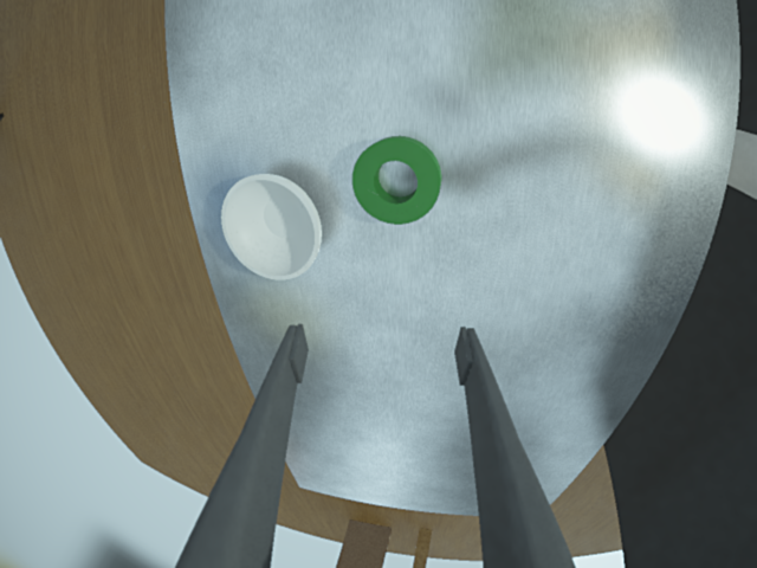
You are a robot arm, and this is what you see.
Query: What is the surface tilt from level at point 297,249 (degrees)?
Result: 37 deg.
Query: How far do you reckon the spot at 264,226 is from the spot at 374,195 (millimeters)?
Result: 115 millimetres.
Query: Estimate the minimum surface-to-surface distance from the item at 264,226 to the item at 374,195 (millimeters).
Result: 33 millimetres.
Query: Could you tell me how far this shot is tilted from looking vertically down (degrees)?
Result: 34 deg.
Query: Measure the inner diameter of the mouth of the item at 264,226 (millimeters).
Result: 86 millimetres.
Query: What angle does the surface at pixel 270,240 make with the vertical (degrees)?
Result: 59 deg.
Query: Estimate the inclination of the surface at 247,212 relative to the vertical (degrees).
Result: 51 deg.
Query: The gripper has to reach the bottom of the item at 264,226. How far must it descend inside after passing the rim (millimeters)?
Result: 28 millimetres.
